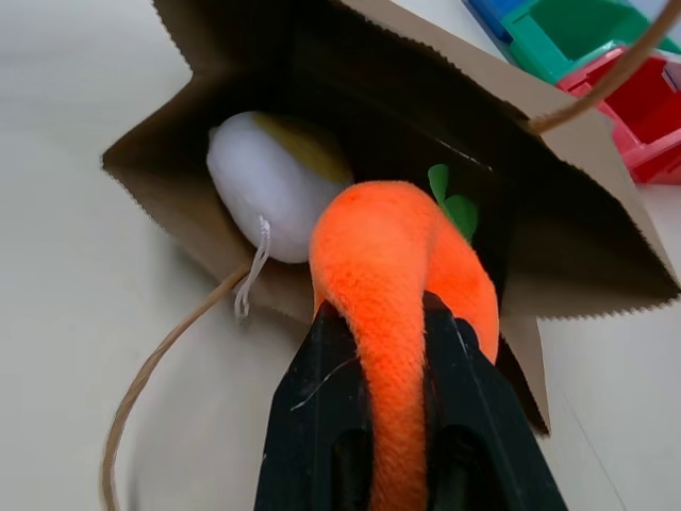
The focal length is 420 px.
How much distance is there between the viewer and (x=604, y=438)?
243mm

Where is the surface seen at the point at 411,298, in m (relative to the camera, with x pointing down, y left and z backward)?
(0.007, -0.013, -0.071)

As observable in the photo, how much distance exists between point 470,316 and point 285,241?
0.260 ft

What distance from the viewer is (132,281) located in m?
0.186

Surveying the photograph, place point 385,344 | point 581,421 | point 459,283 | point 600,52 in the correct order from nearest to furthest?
point 385,344
point 459,283
point 581,421
point 600,52

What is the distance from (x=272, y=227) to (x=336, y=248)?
0.081m

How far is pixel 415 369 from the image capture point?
0.211ft

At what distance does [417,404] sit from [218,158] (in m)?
0.127

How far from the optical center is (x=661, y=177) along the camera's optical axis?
387 mm

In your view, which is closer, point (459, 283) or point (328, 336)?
point (328, 336)

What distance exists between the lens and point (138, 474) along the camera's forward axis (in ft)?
0.489

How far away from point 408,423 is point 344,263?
1.15 inches

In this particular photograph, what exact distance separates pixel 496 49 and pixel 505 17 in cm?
3.4

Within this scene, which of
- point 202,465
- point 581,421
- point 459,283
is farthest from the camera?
point 581,421

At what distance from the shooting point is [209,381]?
17.5 cm

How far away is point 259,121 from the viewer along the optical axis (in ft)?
0.559

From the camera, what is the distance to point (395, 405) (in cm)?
6.2

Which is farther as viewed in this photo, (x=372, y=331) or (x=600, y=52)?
(x=600, y=52)

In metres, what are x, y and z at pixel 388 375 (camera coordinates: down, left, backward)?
(0.018, -0.008, -0.063)

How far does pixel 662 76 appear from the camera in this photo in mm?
427

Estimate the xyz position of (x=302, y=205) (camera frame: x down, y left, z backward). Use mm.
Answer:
(-19, 12, -162)

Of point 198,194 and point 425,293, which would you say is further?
point 198,194

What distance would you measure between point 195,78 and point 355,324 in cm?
12.4
